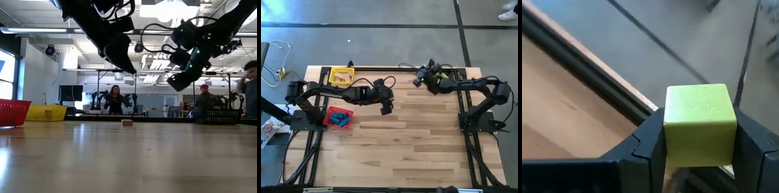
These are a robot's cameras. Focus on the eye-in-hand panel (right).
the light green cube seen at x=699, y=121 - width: 3.0 cm
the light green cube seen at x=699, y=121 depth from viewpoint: 8.5 cm
